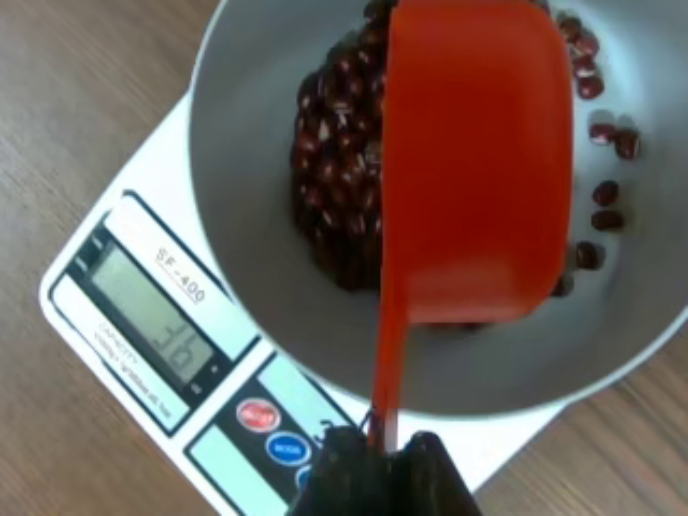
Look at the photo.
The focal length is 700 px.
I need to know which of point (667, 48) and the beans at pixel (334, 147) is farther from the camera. The beans at pixel (334, 147)
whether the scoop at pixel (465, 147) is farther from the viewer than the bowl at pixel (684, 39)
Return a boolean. False
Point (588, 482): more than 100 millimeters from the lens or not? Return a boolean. True
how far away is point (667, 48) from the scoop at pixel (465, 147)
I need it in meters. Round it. About 0.09 meters
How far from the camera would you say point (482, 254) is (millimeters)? About 97 millimeters
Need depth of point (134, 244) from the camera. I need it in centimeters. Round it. About 24 centimeters
